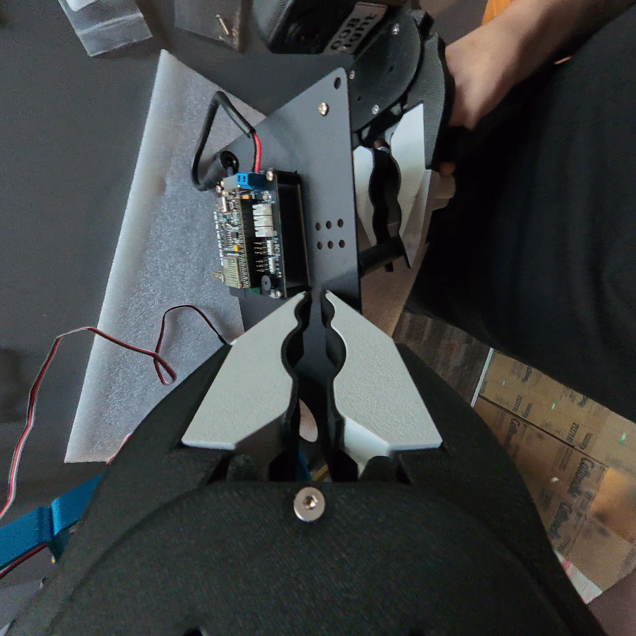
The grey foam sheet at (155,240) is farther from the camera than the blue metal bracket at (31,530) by 8.5 centimeters.
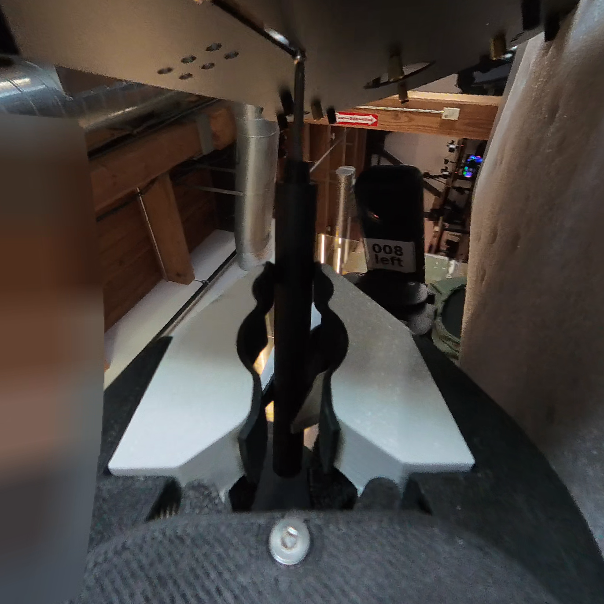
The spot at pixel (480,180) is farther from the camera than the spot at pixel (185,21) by 23.7 centimeters.
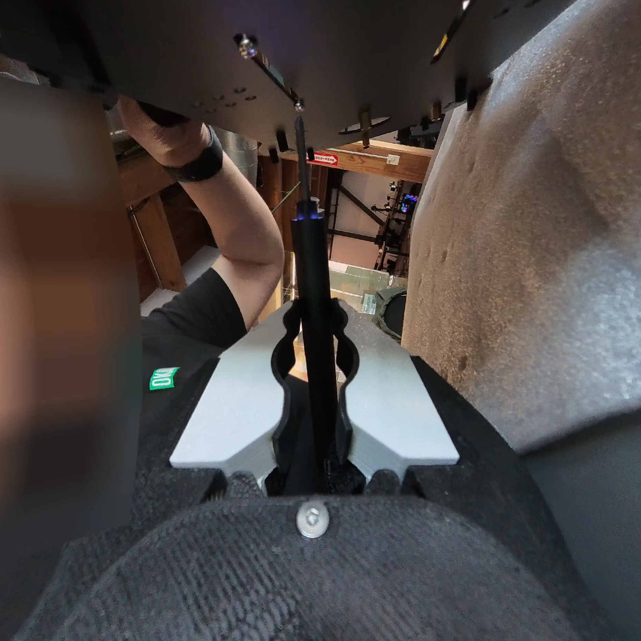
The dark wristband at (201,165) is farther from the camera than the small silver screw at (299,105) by 15.3 centimeters.
